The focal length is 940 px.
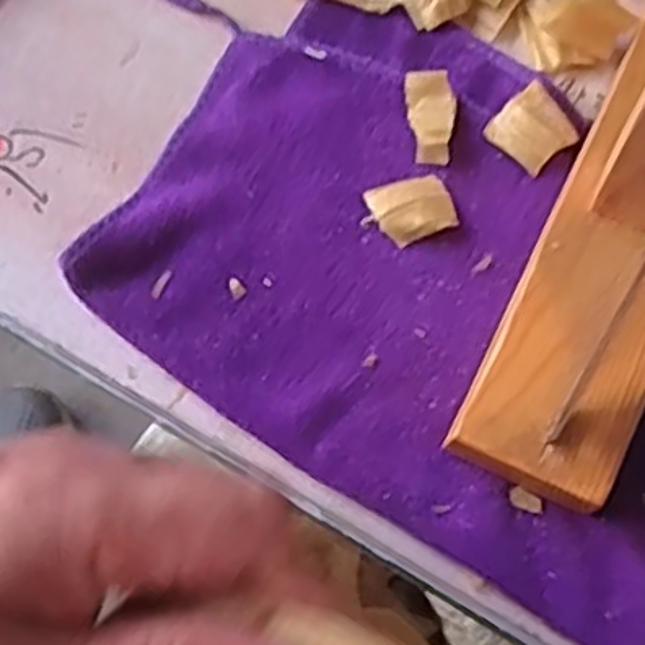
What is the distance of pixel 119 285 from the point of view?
0.29 m

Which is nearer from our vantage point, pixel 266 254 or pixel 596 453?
pixel 596 453

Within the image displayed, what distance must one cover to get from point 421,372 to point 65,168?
0.445 ft

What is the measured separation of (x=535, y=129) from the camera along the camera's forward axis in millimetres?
305

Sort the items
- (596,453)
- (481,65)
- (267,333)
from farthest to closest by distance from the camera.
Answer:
(481,65) > (267,333) > (596,453)

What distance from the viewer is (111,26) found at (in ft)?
1.09

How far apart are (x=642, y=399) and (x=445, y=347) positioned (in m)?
0.06

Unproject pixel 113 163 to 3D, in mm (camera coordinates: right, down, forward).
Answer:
(-69, -52, 315)

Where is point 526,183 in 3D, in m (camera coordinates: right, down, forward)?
(0.066, -0.045, 0.306)

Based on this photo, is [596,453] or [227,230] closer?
[596,453]

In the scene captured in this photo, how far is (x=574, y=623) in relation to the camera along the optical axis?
10.20 inches

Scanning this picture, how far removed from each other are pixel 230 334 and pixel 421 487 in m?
0.07

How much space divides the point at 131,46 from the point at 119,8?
1.6cm

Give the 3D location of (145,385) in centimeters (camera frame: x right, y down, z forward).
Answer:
(-5.5, 2.0, 29.0)

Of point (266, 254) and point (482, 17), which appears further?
point (482, 17)

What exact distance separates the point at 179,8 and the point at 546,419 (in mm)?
190

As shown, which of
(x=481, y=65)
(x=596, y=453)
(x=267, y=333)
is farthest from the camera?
(x=481, y=65)

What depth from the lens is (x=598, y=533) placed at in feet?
0.88

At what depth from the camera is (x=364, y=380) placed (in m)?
0.28

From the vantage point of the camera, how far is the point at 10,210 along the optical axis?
31.0 cm

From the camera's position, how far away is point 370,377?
0.28m

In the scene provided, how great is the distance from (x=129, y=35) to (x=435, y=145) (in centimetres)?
11.4

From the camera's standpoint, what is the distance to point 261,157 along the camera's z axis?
12.10 inches
